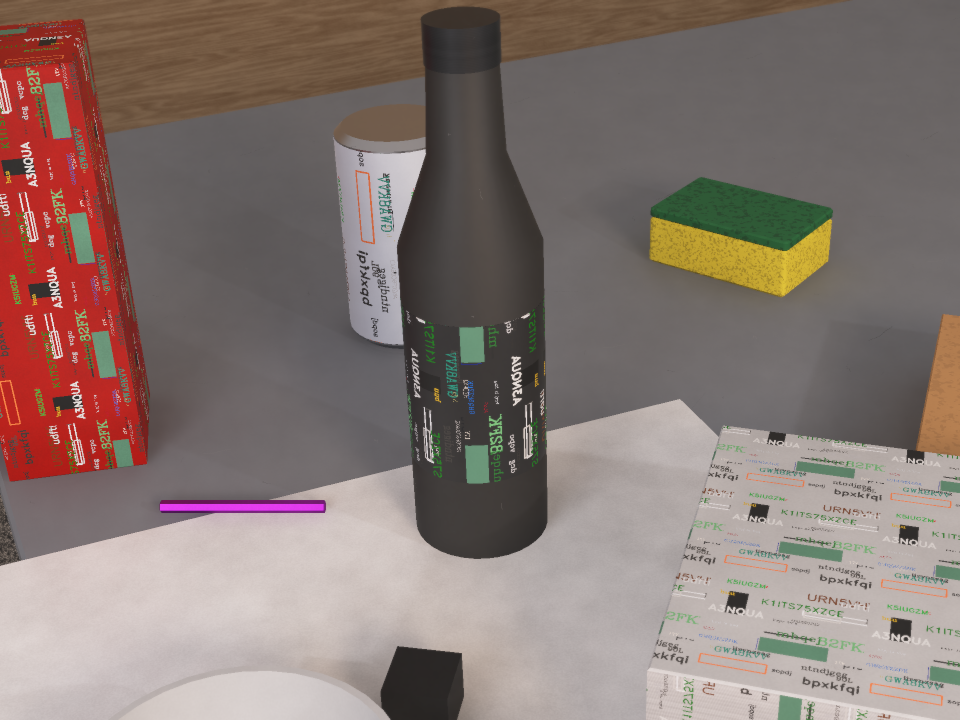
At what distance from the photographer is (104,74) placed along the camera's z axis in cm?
296.7

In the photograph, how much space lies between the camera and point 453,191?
54.4 centimetres

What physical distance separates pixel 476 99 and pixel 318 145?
555 mm

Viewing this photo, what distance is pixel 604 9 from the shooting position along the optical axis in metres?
3.429

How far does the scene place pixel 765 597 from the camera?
494 mm

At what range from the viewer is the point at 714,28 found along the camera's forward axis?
4.247ft

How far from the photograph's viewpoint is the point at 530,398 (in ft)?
1.932

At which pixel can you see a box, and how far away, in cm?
[62,269], 63.6 cm

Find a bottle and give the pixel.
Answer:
[472, 307]

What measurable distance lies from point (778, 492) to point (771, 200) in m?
0.347

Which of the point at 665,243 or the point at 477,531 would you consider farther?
the point at 665,243

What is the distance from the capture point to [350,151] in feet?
2.405

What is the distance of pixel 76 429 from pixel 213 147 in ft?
1.451

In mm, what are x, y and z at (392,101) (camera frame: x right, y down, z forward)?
(-71, -211, 1150)

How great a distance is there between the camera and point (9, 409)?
0.664 meters

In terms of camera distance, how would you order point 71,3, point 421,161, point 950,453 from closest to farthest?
point 950,453 < point 421,161 < point 71,3

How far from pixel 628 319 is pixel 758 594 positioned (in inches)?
12.94

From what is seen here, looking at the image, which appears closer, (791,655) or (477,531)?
(791,655)

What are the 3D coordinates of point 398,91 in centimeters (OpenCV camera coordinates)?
(-6.8, -22.3, 117.1)
